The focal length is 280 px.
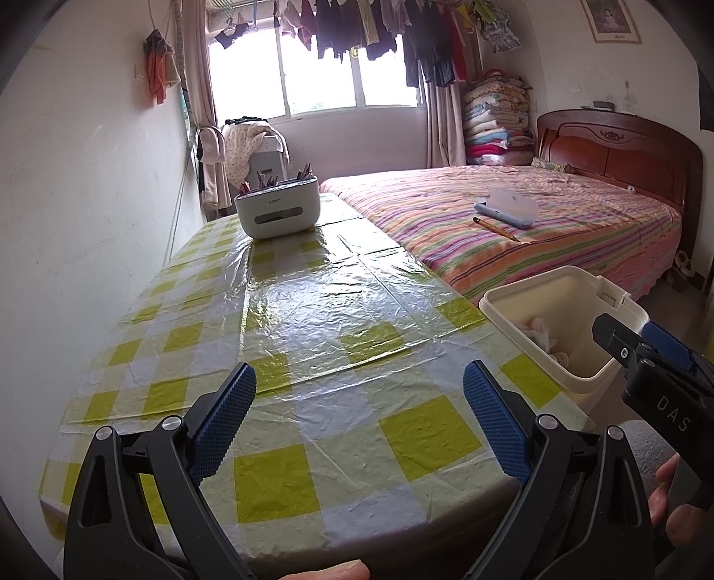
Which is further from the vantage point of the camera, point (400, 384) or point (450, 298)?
point (450, 298)

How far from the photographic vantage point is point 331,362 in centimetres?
24.8

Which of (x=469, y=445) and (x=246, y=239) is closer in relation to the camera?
(x=469, y=445)

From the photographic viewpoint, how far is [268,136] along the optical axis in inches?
72.51

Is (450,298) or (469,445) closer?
(469,445)

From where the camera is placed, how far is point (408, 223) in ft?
1.97

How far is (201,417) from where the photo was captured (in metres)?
0.07

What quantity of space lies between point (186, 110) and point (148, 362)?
1.72 metres

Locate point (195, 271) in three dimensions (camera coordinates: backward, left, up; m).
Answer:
(-0.524, 0.356, 0.048)

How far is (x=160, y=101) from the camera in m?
0.79

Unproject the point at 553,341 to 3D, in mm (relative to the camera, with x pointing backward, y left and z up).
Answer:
(-367, -321, -79)

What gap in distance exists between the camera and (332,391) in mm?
216

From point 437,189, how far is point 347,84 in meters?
2.34

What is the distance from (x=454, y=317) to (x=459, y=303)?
0.093ft

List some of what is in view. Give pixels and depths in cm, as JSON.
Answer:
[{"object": "white desk organiser", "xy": [277, 207], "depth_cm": 56.9}, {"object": "bin", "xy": [536, 304], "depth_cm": 32.2}, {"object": "table", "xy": [312, 312], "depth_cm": 32.7}]

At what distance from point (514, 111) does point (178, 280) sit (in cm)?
301.6

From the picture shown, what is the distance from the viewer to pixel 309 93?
87.54 inches

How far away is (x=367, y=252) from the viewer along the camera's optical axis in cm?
46.9
